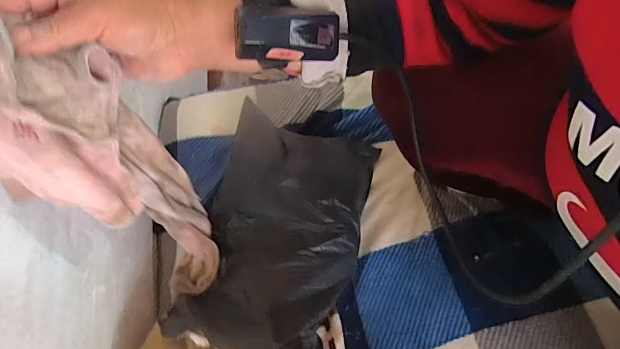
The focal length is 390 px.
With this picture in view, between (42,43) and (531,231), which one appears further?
(531,231)

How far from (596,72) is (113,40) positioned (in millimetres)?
275

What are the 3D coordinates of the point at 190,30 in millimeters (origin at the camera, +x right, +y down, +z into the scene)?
(-83, -99, 264)

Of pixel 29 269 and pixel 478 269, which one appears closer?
pixel 29 269

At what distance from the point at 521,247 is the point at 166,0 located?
0.548m

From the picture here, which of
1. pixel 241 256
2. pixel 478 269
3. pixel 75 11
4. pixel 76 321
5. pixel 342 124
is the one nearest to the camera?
pixel 75 11

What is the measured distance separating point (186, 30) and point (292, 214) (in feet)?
0.998

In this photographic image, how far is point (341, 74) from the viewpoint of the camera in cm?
31.1

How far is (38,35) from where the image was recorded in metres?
0.235

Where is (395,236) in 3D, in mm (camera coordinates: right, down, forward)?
(125, 90, 585)

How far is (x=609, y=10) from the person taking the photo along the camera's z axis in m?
0.179

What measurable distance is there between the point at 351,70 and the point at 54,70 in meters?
0.210

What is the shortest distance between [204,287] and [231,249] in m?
0.056

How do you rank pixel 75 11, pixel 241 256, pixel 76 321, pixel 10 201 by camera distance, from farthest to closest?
pixel 241 256
pixel 76 321
pixel 10 201
pixel 75 11

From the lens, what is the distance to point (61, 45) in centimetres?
24.1

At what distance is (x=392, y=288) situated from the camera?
1.834ft

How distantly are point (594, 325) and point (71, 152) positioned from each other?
63.8 cm

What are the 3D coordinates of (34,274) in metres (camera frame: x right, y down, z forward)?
(-0.250, 0.091, 0.353)

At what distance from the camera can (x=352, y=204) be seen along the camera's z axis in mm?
564

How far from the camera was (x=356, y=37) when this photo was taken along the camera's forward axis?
0.275 m

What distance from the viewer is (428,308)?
0.546 m

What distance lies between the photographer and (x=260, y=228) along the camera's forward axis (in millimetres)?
528
